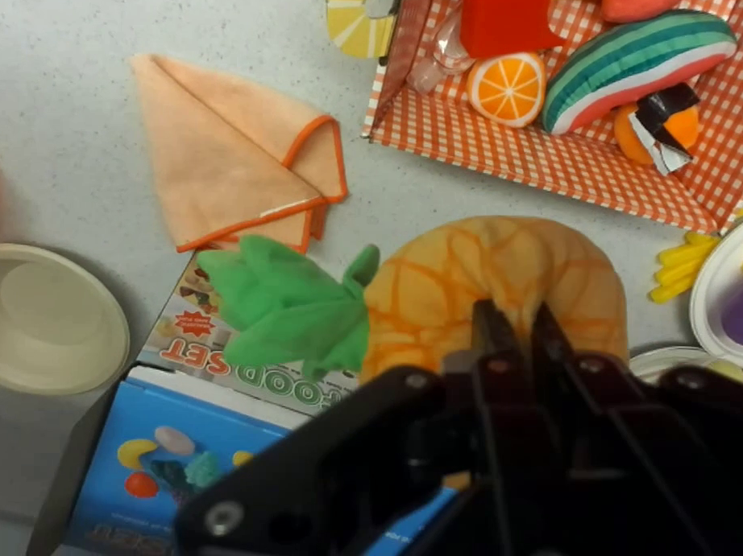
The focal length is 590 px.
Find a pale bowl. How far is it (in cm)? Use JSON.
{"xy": [32, 319], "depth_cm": 53.1}
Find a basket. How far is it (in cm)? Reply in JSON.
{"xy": [540, 181], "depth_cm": 38.6}
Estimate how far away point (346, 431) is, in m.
0.104
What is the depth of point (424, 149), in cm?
37.1
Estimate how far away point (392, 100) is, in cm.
40.4
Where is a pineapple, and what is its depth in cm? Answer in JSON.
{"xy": [427, 290], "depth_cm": 17.2}
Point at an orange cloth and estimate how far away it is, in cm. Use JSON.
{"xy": [226, 154], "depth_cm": 44.2}
